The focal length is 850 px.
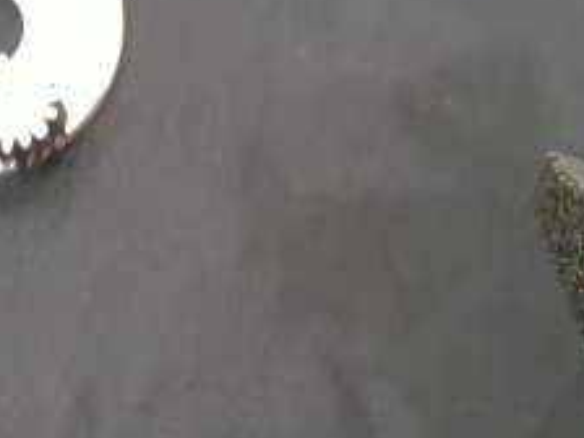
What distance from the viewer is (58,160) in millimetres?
360

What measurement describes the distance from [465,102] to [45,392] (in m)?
0.21

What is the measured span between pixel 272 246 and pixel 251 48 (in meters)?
0.09

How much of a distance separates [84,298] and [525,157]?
191 millimetres

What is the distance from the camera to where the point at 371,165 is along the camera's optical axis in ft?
1.20

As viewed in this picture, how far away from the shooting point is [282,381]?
34.4 centimetres

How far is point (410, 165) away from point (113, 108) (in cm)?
12.9

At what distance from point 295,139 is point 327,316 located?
0.250 ft

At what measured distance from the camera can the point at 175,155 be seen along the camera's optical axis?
1.191 feet

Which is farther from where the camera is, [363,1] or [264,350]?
[363,1]

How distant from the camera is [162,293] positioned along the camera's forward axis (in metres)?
0.35

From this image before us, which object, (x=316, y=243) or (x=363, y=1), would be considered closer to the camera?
(x=316, y=243)

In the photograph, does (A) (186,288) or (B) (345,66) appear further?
(B) (345,66)

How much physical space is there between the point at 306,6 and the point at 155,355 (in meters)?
0.17

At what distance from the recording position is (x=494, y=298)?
14.06 inches

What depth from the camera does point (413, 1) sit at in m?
0.39

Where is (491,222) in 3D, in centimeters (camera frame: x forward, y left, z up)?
(36.4, -7.8, -0.2)

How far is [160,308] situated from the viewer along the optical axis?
1.140 ft

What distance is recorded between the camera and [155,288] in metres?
0.35

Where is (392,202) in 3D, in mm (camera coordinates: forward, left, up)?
(364, -40, 7)

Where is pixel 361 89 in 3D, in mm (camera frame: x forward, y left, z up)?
(375, -28, 55)
